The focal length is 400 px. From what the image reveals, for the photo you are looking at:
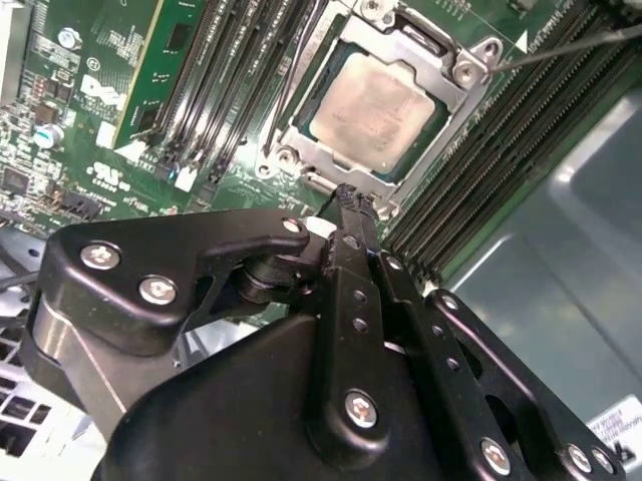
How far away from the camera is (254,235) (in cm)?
10.0

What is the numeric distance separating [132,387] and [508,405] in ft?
0.278

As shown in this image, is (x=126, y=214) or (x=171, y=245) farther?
(x=126, y=214)

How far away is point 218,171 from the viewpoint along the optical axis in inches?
7.14

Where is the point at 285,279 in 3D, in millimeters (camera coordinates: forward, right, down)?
(110, -9, 11)

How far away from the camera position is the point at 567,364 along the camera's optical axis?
5.67 inches

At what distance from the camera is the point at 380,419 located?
63mm

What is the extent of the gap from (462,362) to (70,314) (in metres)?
0.078

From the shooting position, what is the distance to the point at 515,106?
173mm

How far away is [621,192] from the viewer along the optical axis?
15.8 cm

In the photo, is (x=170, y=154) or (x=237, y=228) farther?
(x=170, y=154)

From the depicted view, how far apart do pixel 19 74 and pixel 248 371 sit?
173 mm

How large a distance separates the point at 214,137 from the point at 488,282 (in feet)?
0.490

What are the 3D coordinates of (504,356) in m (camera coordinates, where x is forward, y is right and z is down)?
(0.105, 0.049, 0.031)

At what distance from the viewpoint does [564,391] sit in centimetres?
14.1

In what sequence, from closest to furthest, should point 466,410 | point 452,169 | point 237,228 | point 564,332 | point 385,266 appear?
1. point 466,410
2. point 237,228
3. point 385,266
4. point 564,332
5. point 452,169

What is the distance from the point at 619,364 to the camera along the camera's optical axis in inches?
5.07

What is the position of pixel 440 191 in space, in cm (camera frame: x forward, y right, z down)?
(19.3, 5.9, -2.3)

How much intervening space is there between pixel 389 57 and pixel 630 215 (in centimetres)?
11.1

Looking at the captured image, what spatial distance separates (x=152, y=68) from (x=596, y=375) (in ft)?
0.612

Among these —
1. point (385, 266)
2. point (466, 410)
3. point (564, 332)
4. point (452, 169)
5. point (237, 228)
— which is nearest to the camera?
point (466, 410)

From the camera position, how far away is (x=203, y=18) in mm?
151

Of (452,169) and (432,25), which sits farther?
(452,169)
